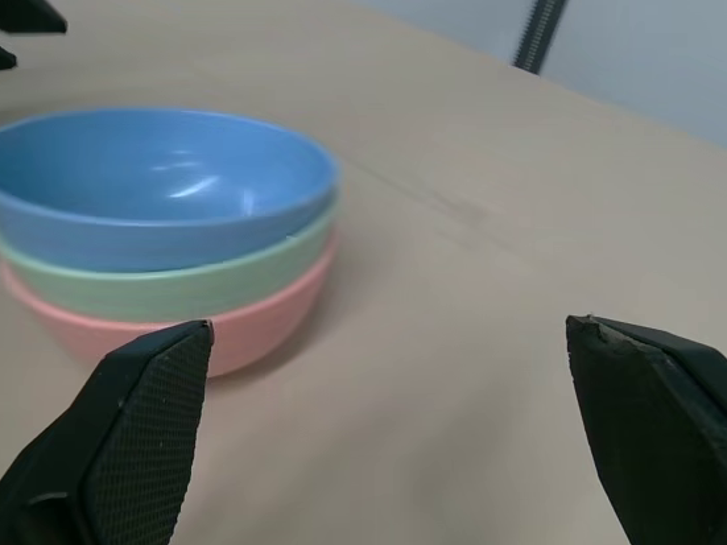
depth check: the surface at [133, 358] vs the green bowl at pixel [193, 280], which is farther Answer: The green bowl at pixel [193, 280]
Measure the straight-line distance from the surface at [301, 479] to the green bowl at pixel [193, 280]. Answer: Around 8.9 cm
How far back from the lens is the surface at [684, 463]? Answer: Around 6.6 cm
Estimate how far from the lens the surface at [684, 367] is. Answer: Around 7.2 cm
